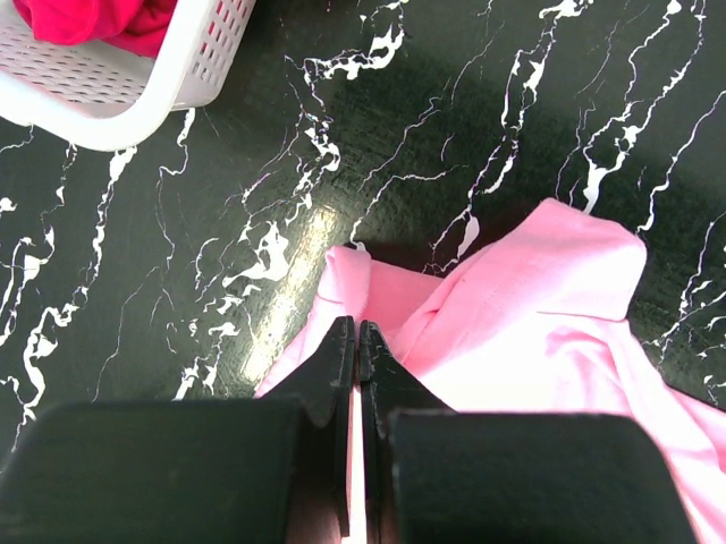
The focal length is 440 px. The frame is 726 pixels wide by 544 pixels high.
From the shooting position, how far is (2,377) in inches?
13.62

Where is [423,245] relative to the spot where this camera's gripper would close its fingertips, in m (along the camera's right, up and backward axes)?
(0.040, 0.039, -0.134)

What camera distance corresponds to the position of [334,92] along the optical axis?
276 millimetres

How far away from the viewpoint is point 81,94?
212mm

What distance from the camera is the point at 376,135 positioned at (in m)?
0.277

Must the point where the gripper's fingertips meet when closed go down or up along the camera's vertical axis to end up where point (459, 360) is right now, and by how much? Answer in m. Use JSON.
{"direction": "down", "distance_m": 0.028}

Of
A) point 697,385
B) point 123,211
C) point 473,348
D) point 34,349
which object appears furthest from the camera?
point 34,349

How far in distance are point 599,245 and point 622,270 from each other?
0.019 meters

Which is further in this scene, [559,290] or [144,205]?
[144,205]

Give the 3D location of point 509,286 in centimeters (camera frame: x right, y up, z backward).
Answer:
(8.2, -0.6, -25.0)

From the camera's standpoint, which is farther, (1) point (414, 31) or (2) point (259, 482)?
(1) point (414, 31)

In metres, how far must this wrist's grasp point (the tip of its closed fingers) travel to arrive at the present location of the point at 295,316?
0.160

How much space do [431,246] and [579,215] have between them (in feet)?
0.285

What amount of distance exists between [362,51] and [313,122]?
52 millimetres

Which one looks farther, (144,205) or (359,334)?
(144,205)

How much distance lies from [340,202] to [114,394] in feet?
0.750

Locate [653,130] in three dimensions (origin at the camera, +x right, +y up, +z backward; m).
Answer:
(0.168, 0.085, -0.254)

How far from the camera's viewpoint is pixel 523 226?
0.263 metres

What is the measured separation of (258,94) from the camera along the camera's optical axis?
0.283 m

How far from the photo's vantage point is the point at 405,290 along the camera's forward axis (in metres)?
0.279

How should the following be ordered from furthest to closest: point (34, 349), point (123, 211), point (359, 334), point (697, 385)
point (34, 349) → point (123, 211) → point (697, 385) → point (359, 334)

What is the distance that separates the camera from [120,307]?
0.321 m

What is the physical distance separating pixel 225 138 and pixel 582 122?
0.223 m

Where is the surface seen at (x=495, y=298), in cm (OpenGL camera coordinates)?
(7.4, -1.3, -25.0)

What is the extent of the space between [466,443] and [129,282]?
13.18 inches

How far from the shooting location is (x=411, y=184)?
0.913 ft

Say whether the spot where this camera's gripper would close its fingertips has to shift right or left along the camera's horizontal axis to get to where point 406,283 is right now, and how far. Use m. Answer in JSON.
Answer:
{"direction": "right", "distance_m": 0.028}
